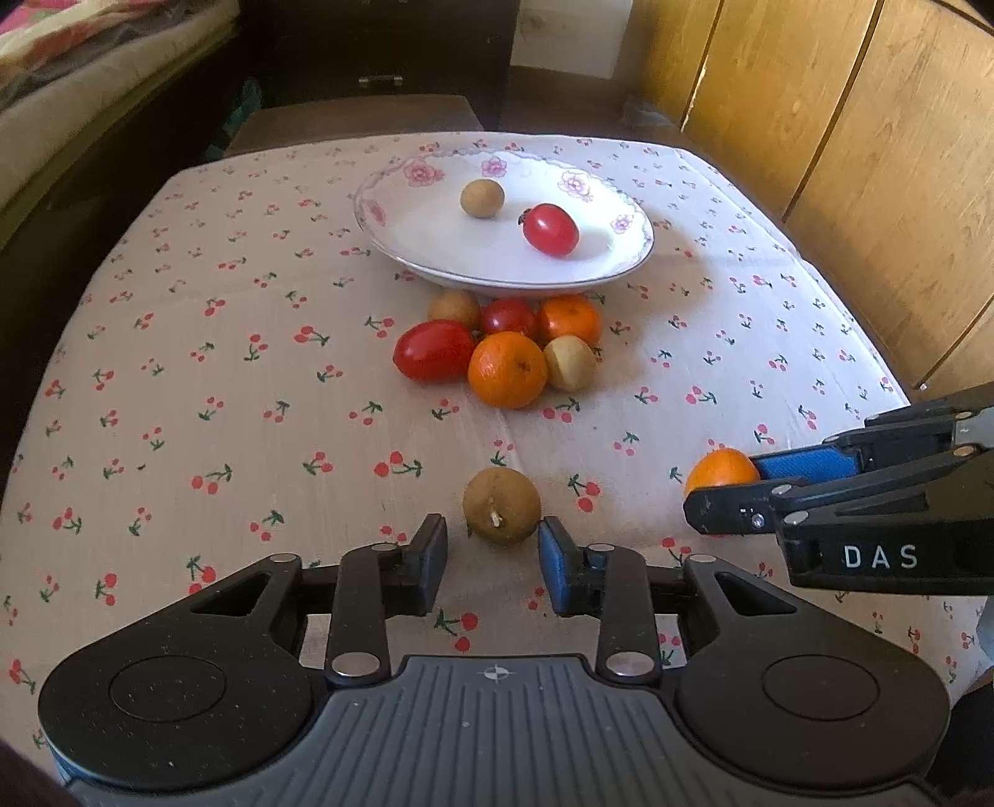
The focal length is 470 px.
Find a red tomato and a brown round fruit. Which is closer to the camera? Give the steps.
Red tomato: pixel (549, 231), depth ≈ 25.8 cm
Brown round fruit: pixel (501, 515), depth ≈ 15.8 cm
Depths: 15.8 < 25.8
Closer: brown round fruit
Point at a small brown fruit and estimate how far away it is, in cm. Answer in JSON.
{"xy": [480, 198], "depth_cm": 27.8}
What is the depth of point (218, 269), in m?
0.244
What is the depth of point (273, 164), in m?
0.343
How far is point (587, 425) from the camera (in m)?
0.212
